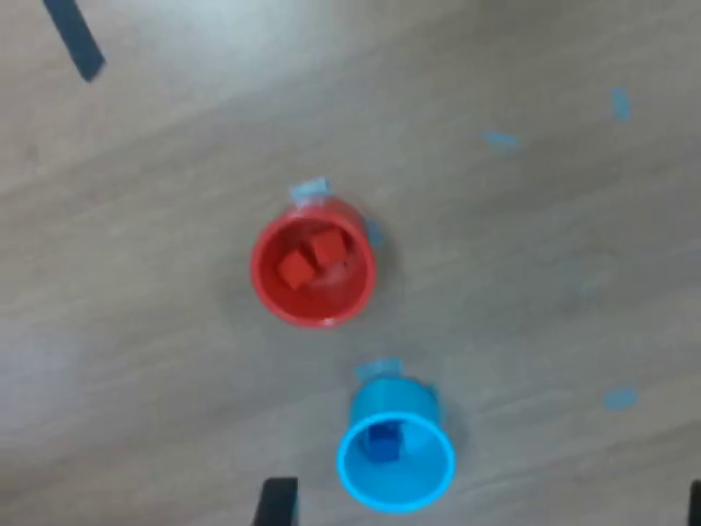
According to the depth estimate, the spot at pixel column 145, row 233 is 23 inches from the camera.
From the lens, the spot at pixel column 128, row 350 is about 24 inches away.
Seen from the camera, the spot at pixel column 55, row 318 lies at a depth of 24 inches.
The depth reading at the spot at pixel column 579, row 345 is 24 inches.
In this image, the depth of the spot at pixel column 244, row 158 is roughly 22 inches.
